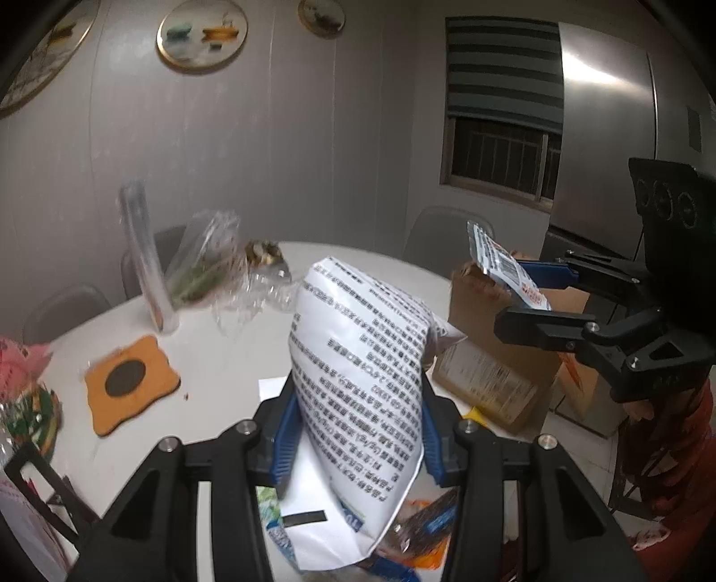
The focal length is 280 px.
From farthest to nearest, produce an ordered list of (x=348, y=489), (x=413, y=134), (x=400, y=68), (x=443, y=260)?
(x=413, y=134), (x=400, y=68), (x=443, y=260), (x=348, y=489)

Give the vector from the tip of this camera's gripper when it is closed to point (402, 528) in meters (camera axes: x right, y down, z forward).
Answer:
(0.043, 0.173, 0.056)

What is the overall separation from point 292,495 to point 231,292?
51.5 centimetres

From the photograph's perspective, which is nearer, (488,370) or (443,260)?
(488,370)

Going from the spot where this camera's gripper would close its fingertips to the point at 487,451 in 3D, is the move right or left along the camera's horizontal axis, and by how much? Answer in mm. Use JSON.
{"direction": "right", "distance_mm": 38}

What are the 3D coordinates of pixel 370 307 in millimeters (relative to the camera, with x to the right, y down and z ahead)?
(5, 2, 93)

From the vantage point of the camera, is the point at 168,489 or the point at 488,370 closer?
the point at 168,489

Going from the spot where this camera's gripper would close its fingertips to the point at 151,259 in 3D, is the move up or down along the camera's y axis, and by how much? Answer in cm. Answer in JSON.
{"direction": "up", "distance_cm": 11.1}

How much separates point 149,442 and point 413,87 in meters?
2.344

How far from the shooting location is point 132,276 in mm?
706

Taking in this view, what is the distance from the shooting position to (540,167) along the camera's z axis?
4.606ft

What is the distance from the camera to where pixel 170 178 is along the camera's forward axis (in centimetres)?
81.1

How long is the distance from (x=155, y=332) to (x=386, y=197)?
1764 mm

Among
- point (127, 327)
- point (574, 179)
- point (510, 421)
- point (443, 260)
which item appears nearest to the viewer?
point (510, 421)

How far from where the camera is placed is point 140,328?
45.3 centimetres

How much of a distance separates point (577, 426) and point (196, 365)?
167.9cm

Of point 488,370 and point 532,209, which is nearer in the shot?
point 488,370

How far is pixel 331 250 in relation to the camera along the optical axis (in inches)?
31.83

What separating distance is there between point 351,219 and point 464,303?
151.8cm

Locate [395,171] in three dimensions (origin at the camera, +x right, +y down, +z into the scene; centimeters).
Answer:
(28.4, -95.1, 183.0)

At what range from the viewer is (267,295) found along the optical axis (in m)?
0.550

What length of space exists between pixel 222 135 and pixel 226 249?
0.779 meters

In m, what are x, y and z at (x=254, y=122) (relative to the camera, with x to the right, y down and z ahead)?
(-0.455, -0.797, 0.966)

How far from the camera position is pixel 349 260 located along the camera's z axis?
0.745m

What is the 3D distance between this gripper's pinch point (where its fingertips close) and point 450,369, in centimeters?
25.8

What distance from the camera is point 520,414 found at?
0.270 m

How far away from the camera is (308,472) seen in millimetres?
86
